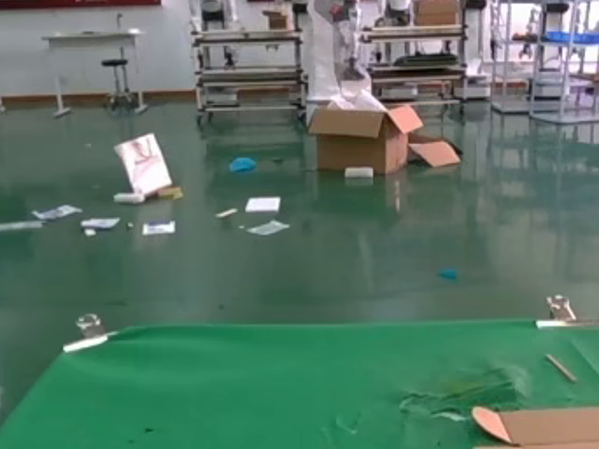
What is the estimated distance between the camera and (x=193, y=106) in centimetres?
624.1

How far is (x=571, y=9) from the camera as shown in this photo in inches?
208.73

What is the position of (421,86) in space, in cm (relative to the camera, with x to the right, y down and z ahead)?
(101.6, -113.7, 570.6)

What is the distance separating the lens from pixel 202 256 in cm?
314.6

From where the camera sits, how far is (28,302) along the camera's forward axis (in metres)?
2.680

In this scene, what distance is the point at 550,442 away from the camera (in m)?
0.551

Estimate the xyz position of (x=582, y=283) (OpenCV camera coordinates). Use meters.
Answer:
(1.160, 0.240, 2.743)

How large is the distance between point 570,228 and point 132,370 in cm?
296.4

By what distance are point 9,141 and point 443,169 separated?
3269mm

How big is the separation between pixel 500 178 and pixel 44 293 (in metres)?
2.681

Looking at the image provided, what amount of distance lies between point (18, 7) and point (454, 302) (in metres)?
5.068

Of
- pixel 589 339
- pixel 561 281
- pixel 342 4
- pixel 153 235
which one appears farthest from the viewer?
pixel 342 4

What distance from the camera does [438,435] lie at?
60.0 centimetres

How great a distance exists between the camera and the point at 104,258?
124.14 inches

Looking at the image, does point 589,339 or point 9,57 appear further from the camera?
point 9,57

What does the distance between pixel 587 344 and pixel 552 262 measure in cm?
229.5

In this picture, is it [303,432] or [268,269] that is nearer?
[303,432]

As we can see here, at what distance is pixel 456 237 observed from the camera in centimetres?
323.8

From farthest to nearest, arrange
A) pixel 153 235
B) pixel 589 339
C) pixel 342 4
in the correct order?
pixel 342 4 → pixel 153 235 → pixel 589 339

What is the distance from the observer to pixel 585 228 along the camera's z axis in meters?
3.282

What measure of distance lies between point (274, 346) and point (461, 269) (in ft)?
7.325

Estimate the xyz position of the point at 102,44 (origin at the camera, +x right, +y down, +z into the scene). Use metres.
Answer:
(-1.729, -1.580, 6.230)

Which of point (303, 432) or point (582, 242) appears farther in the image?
point (582, 242)
